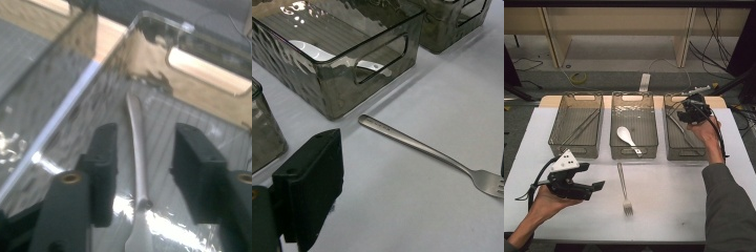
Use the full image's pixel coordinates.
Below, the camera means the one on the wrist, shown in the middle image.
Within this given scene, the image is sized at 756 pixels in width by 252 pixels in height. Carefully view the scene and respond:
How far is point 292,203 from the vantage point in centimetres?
6.8

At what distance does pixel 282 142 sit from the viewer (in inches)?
8.64

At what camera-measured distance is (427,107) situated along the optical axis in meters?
0.267

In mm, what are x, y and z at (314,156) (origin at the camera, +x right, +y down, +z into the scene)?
(-21, 10, 79)

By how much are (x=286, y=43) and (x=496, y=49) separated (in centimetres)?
30.7

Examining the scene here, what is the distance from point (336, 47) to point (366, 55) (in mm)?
128

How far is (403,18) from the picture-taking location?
28.8cm

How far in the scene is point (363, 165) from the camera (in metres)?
0.220

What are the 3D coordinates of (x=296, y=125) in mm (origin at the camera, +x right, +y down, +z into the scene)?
(-84, -1, 250)

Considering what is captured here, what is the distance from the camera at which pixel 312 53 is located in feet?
0.969

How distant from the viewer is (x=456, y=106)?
0.878 feet

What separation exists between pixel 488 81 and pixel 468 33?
11.7 cm

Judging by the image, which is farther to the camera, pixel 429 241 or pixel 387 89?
pixel 387 89

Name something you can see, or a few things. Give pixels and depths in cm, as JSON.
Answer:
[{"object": "fork", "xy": [429, 152], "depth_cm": 22.4}]

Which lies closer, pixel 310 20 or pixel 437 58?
pixel 437 58

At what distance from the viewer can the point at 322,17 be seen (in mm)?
388

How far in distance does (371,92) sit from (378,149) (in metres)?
0.073

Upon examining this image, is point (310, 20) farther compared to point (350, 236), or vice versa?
point (310, 20)
